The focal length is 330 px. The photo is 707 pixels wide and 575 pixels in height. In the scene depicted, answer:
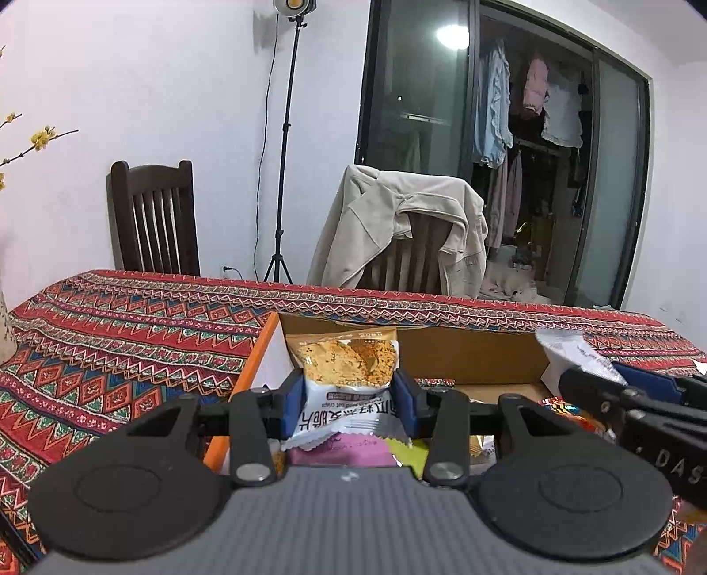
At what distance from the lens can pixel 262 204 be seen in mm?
1650

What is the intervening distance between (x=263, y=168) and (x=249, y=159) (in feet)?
0.386

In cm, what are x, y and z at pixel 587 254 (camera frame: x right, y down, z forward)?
(180.3, -30.8, 202.3)

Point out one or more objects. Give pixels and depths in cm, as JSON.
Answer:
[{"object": "red patterned cloth", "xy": [132, 336], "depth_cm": 35.5}, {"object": "beige jacket", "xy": [397, 230], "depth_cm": 109.0}, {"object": "oat crisp snack packet", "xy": [349, 376], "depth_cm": 14.8}, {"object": "open cardboard box", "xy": [468, 349], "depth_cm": 32.6}, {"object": "light stand", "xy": [283, 146], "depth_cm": 155.5}, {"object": "dark wooden chair", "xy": [154, 216], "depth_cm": 78.5}]

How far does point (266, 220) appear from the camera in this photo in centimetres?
168.9

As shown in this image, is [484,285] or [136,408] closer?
[136,408]

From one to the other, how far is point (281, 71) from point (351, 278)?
120.8cm

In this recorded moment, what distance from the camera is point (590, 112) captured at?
2067 millimetres

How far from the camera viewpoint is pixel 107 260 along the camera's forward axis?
62.8 cm

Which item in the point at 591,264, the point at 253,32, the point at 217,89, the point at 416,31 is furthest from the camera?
the point at 591,264

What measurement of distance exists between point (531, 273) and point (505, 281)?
564 millimetres

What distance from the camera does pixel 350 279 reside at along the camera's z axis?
3.559 ft

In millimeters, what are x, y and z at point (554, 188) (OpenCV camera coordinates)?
(2435, -1270, 3256)

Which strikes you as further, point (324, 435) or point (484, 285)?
point (484, 285)

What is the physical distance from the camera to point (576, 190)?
9.277 ft

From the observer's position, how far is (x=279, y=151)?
1.566m

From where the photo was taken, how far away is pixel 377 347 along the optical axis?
0.161 meters

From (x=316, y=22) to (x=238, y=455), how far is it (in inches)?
79.07
